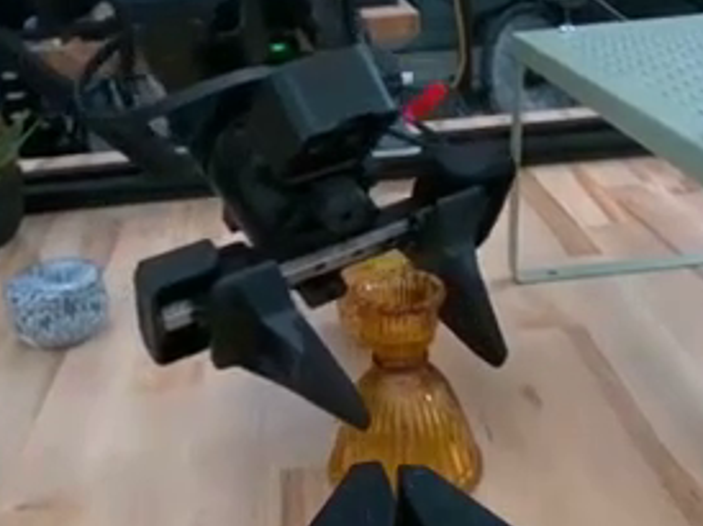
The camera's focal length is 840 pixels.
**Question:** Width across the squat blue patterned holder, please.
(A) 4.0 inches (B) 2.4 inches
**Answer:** (B)

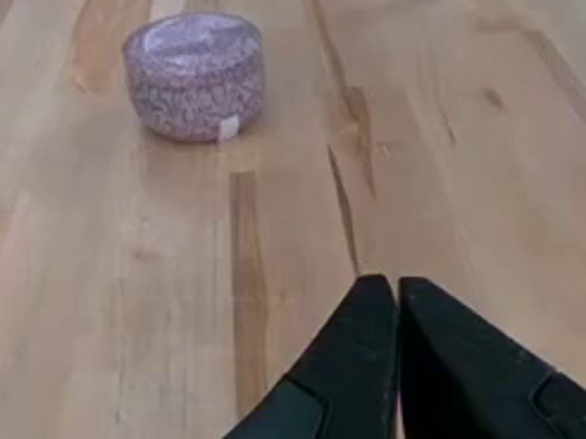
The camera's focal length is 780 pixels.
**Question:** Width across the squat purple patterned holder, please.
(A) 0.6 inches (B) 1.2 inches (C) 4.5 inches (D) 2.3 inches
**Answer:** (D)

